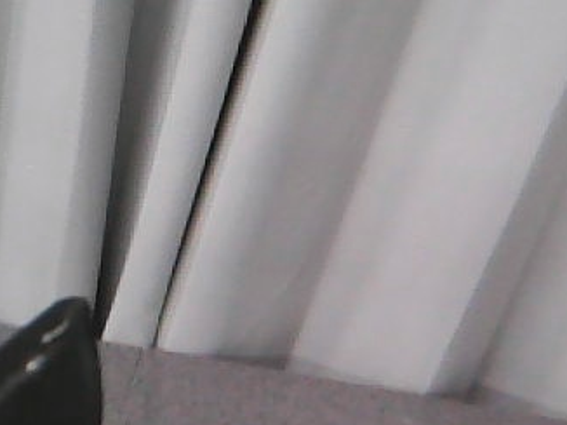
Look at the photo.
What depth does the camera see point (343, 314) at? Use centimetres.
75.1 cm.
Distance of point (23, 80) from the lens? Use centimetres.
61.6 cm.
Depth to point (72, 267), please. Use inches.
27.2 in.
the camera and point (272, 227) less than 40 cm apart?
No.
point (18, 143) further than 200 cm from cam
No.
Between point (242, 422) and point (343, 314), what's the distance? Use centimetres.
12.5 cm.
